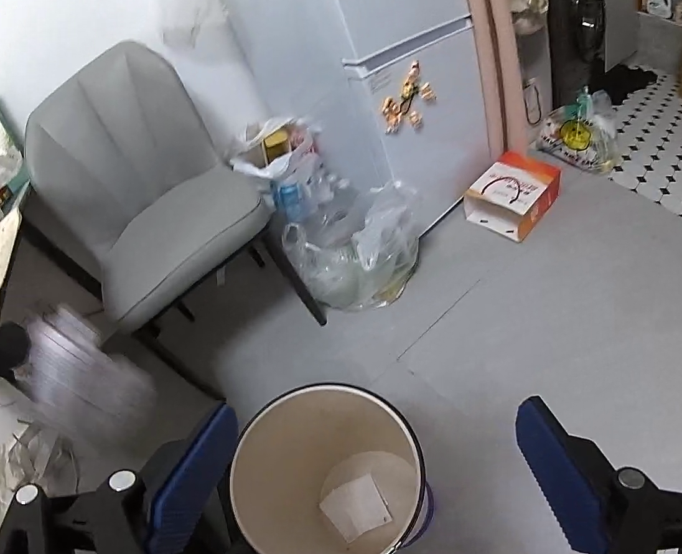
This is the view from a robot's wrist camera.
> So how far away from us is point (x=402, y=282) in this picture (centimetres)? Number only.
103.5
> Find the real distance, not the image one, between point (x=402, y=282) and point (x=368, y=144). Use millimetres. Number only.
381
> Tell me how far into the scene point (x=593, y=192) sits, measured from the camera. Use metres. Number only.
1.062
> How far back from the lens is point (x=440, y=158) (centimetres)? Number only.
102.4
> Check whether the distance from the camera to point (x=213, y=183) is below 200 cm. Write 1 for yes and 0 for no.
1
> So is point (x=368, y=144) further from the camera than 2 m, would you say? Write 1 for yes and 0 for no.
0
